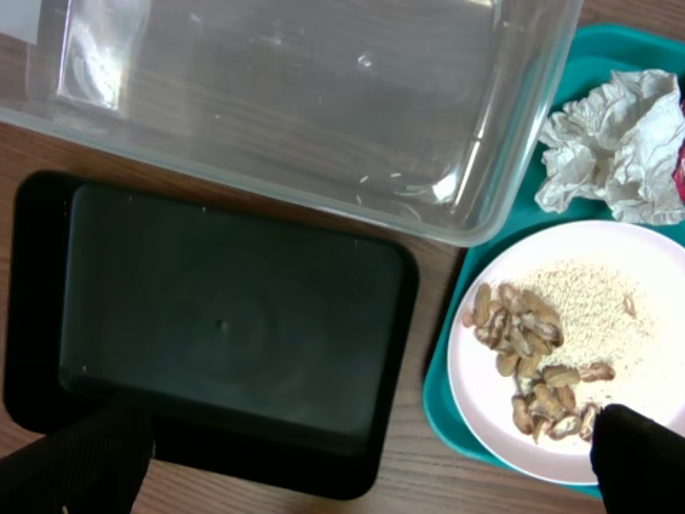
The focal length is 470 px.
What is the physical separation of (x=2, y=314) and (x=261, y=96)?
266mm

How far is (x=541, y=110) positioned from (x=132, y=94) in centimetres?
27.3

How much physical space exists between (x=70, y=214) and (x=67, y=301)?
6.7cm

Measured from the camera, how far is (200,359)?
1.182 ft

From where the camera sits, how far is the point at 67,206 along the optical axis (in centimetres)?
35.2

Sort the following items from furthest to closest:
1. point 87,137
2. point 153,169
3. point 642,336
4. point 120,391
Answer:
point 120,391
point 153,169
point 642,336
point 87,137

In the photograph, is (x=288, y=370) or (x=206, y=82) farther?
(x=288, y=370)

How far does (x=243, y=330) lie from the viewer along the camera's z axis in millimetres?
352

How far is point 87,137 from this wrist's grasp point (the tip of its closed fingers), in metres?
0.24

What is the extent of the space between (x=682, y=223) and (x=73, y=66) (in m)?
0.43

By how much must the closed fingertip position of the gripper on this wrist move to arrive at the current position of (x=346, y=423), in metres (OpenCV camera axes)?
(-0.002, 0.093, 0.258)

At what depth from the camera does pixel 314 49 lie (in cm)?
31.1

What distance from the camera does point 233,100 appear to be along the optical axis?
1.062ft

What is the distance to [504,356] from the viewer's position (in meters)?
0.32

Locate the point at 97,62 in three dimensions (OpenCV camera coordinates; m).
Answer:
(-0.168, -0.135, 0.330)

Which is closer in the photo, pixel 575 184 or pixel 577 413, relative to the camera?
pixel 575 184

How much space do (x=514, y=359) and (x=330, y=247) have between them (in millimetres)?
151

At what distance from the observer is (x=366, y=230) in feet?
1.08

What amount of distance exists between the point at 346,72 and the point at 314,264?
0.13 meters

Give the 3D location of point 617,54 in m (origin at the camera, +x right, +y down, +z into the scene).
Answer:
(0.175, -0.129, 0.282)

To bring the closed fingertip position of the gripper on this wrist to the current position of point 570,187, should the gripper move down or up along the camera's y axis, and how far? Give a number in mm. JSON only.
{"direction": "up", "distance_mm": 75}

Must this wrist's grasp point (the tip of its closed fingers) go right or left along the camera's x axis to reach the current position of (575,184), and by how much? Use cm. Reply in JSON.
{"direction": "right", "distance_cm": 13.2}

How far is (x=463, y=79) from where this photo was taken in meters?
0.30

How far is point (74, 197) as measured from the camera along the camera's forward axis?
0.35 m

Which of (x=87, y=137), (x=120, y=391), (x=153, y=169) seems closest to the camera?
(x=87, y=137)

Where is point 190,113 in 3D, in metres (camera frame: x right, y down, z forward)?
(-0.105, -0.100, 0.329)
